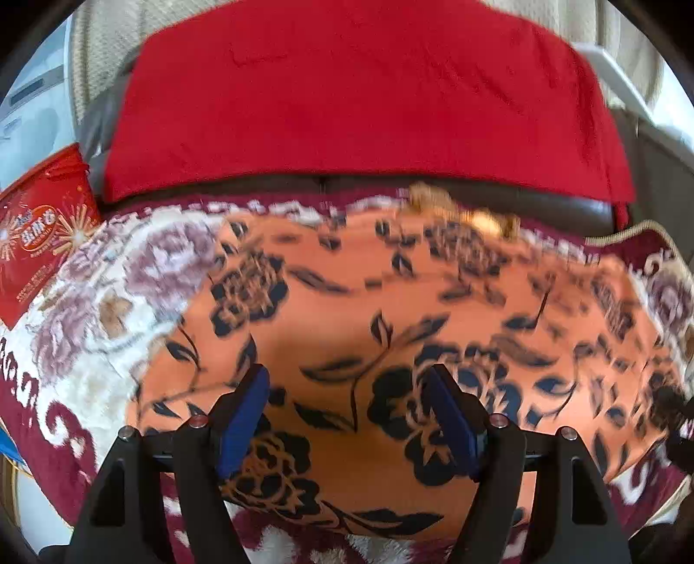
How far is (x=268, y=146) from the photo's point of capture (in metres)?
0.38

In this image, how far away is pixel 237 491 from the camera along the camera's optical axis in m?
0.11

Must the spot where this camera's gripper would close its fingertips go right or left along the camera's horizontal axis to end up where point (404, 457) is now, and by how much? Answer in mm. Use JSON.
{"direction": "right", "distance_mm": 31}

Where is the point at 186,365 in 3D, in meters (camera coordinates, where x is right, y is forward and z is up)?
(-0.114, 0.161, -0.049)

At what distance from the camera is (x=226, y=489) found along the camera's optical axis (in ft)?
0.37

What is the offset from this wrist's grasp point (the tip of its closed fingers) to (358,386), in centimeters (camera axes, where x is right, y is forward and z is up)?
(0.7, 1.8, -1.7)

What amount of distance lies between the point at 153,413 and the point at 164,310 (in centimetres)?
11.6

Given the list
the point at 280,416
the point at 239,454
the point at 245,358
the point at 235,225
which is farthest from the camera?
the point at 235,225

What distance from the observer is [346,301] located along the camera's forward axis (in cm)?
18.2

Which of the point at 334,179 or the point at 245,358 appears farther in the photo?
the point at 334,179

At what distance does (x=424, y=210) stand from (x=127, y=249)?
0.37 meters

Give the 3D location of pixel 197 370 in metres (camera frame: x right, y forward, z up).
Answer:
(-0.104, 0.161, -0.051)

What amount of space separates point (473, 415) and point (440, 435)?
6.2cm

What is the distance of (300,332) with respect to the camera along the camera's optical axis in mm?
173

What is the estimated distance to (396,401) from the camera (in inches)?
5.51

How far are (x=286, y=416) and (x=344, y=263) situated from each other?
0.390ft

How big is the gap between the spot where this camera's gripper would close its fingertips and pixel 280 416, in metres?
0.05

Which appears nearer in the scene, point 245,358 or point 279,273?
point 245,358

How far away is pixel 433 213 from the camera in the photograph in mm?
247

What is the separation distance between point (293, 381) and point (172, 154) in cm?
51.0

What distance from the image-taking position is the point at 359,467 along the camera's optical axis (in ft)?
0.40

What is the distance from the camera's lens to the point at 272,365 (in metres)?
0.16

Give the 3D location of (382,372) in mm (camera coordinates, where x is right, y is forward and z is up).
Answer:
(21, 150, -44)

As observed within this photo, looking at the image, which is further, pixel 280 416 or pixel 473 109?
pixel 473 109

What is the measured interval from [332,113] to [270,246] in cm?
29.8

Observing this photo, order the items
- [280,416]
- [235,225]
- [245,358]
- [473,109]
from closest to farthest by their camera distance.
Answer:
[280,416], [245,358], [235,225], [473,109]

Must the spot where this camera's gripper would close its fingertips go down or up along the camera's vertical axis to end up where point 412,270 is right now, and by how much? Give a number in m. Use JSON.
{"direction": "up", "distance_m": 0.055}
